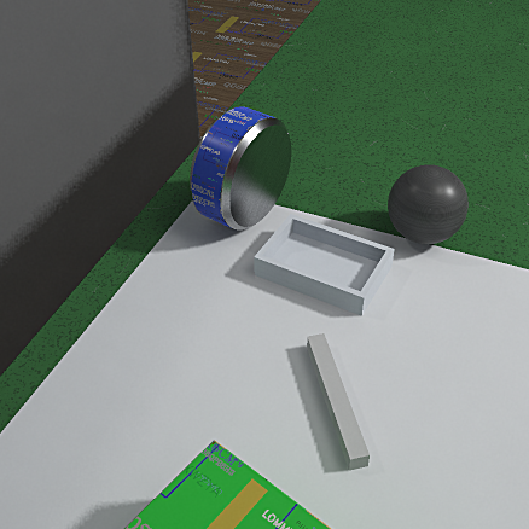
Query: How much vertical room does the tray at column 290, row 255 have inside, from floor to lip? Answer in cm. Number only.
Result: 1.3
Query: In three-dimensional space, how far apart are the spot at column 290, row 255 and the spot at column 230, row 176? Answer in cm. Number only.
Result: 7.2
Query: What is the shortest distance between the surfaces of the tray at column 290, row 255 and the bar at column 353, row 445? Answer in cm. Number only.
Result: 3.4
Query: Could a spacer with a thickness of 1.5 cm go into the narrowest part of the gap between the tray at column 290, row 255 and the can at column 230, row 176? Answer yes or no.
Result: Yes
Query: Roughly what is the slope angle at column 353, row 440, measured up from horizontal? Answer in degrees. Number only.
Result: 0
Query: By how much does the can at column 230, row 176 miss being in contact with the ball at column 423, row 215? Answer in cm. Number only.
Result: 7.9
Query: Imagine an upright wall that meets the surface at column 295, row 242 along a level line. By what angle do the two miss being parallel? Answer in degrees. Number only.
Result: 89
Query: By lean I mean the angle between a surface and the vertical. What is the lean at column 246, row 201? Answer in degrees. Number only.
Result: 0
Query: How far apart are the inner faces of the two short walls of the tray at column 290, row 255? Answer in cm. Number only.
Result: 7.3
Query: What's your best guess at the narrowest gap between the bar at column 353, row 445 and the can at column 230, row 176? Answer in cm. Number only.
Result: 10.7
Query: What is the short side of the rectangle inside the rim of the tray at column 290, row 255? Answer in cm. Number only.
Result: 4.5
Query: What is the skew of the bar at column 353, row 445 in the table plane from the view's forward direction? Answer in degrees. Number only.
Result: 12
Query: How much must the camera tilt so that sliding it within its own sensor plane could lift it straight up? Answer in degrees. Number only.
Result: 43
